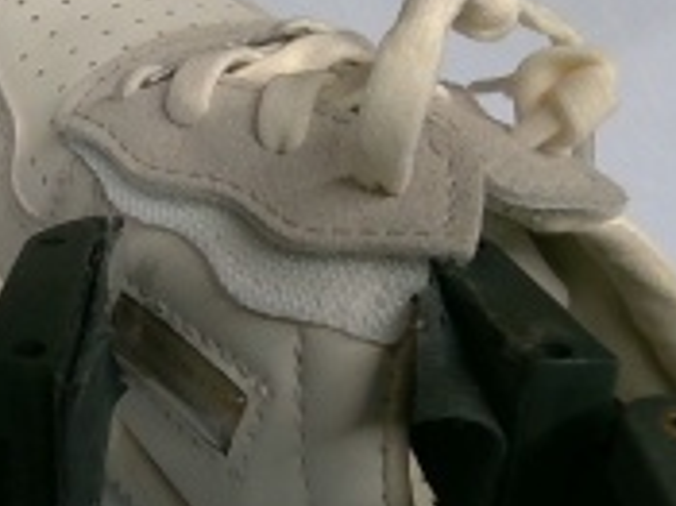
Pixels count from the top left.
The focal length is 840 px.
What's the camera depth reading for the spot at (446, 152)? No need to be exact. Say it as you would aloud.
=> Ten centimetres
Does the spot at (422, 415) lie beyond 5 centimetres of the camera?
=> Yes
What distance separates the spot at (102, 17) from the camera? No need to be exact. Say it as you would aloud.
=> Thirteen centimetres
please estimate depth for the spot at (554, 388)
No need to be exact. Say it as you would aloud.
=> Eight centimetres
Would you say the spot at (446, 283) lies more than 20 centimetres from where the camera is?
=> No
I'd like the distance from the camera to the spot at (140, 287). No need to be exact. Say it as you would aloud.
=> Ten centimetres
